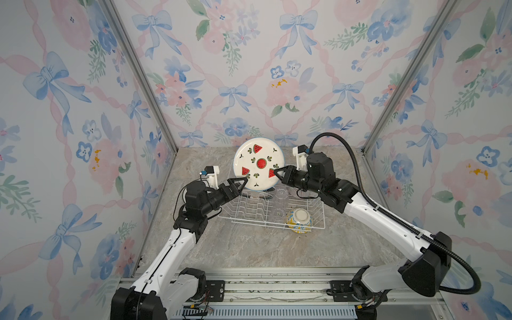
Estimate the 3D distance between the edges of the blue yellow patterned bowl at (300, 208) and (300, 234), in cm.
11.1
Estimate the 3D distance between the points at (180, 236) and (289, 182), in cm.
35.4
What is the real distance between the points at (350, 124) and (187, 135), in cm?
94.0
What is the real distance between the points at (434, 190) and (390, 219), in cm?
49.1
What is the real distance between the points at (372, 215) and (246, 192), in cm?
56.7
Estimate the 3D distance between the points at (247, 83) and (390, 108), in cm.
72.4
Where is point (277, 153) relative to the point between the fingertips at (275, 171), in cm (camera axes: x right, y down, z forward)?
1.0, -6.7, 0.0
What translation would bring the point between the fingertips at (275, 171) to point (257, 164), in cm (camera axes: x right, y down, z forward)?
-6.4, -2.6, 2.2
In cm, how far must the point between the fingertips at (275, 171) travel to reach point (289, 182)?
11.0
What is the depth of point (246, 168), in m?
0.77
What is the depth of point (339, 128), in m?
1.14
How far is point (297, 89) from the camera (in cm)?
96.9
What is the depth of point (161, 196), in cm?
107.5
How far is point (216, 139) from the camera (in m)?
1.20
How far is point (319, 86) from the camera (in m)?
0.95
